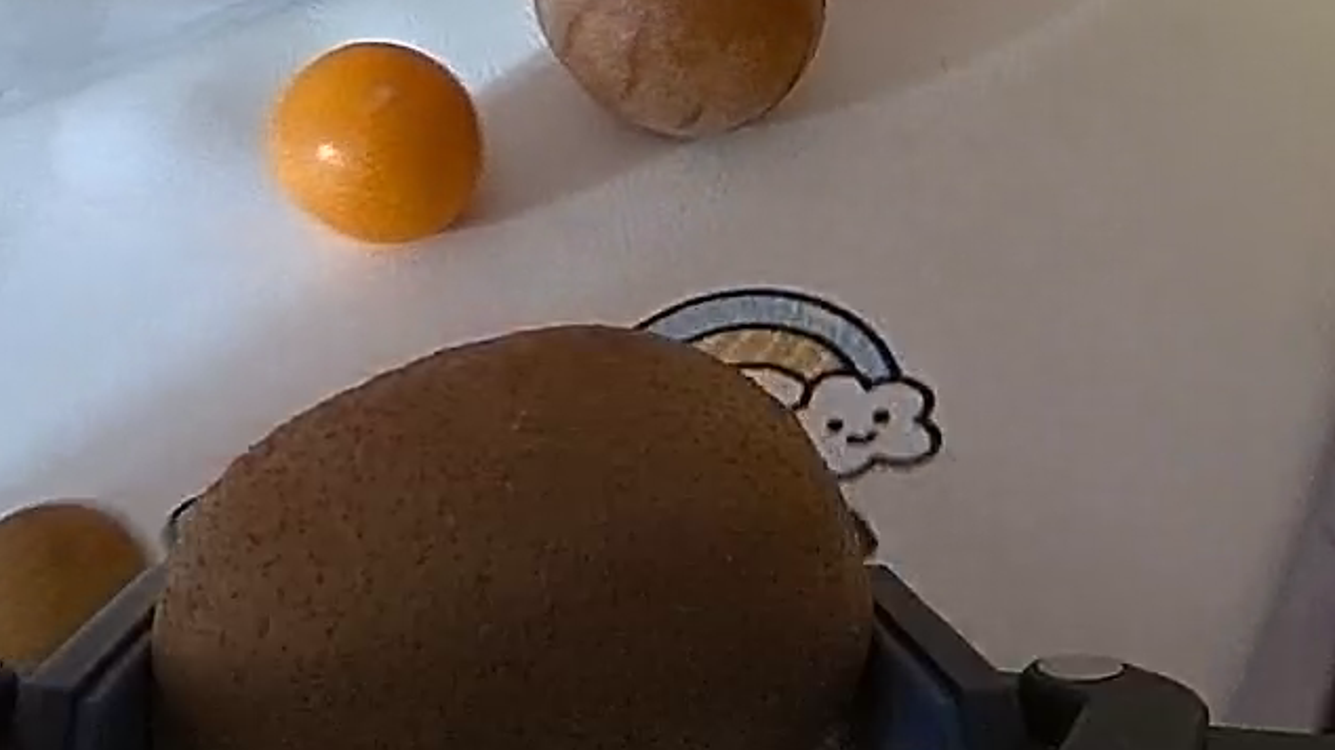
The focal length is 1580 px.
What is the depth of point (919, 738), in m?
0.10
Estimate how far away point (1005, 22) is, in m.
0.28
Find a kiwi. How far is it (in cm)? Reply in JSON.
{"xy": [519, 626], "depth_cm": 10.3}
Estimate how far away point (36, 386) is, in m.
0.26
